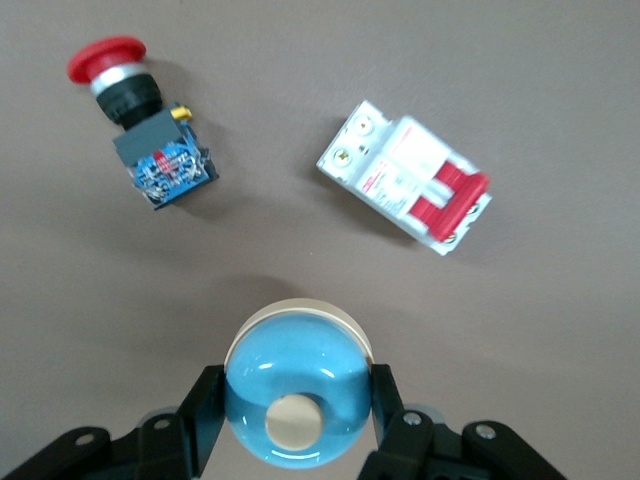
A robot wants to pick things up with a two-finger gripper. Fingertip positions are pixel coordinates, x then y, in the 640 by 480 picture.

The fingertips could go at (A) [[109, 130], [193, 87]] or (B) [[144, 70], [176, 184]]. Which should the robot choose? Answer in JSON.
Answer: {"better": "A", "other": "too_narrow"}

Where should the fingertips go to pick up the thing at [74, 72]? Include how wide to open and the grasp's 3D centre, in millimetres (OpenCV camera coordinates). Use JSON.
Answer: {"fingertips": [[111, 155], [210, 101]], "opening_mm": 60, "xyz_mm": [-85, -60, 203]}

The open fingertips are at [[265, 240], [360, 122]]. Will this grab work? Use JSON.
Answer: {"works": false, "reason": "slips"}

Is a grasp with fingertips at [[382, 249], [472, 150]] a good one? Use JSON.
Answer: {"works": true}

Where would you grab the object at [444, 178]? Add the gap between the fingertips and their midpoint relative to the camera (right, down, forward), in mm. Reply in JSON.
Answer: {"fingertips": [[354, 224], [432, 118]], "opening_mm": 59, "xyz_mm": [32, -32, 178]}

